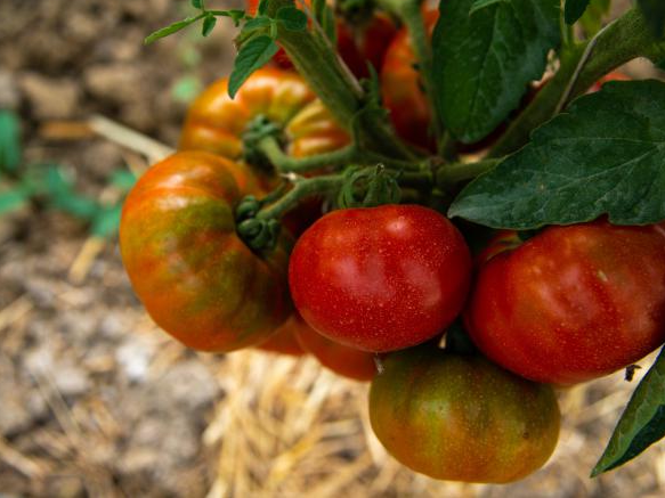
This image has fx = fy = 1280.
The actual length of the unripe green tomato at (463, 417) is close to 69mm.
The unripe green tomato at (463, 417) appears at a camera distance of 457mm.
